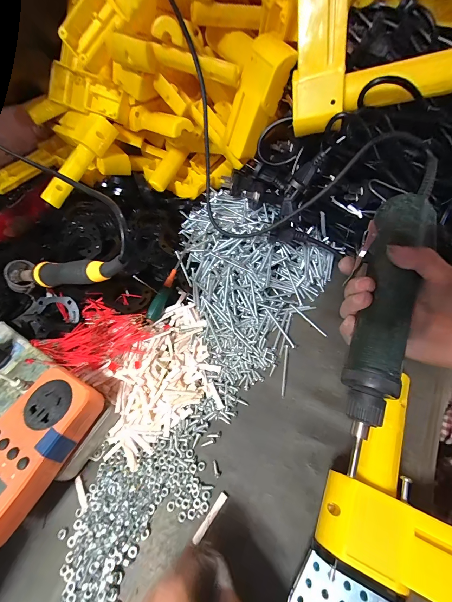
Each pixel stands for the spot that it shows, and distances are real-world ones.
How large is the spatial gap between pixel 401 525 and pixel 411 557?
0.62 inches

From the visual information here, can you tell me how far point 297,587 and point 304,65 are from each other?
0.456 meters

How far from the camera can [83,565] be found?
0.216m

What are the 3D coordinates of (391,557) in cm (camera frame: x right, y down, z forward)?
(10.7, 16.6, 17.0)

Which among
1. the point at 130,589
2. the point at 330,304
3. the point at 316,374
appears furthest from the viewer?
the point at 330,304

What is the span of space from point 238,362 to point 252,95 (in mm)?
316

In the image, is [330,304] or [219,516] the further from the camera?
[330,304]

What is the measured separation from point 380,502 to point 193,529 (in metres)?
0.150

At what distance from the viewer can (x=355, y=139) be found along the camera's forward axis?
0.281 metres

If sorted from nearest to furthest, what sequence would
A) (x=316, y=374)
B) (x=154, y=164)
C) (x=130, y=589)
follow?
(x=130, y=589), (x=316, y=374), (x=154, y=164)

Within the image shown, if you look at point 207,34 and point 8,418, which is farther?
point 207,34

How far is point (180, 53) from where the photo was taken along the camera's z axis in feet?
1.031

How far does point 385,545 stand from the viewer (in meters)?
0.174

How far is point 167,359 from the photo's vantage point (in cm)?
29.4

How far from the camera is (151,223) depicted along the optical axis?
0.406m

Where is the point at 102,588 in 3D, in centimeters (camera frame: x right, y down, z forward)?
(-9.7, 22.7, 20.8)

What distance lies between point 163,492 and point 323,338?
22.9 centimetres

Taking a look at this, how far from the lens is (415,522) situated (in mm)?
177

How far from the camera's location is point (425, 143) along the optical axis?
285mm

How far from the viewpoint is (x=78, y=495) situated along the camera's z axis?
246mm

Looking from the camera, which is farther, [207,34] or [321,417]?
[207,34]

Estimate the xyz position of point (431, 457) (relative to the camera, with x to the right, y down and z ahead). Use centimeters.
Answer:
(18.6, 14.1, 23.8)
